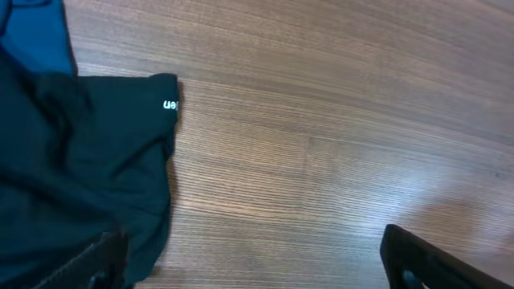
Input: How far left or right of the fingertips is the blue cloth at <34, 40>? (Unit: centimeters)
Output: Just about 20.5 cm to the left.
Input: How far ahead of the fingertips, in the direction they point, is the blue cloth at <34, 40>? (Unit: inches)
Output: 7.3 in along the approach axis.
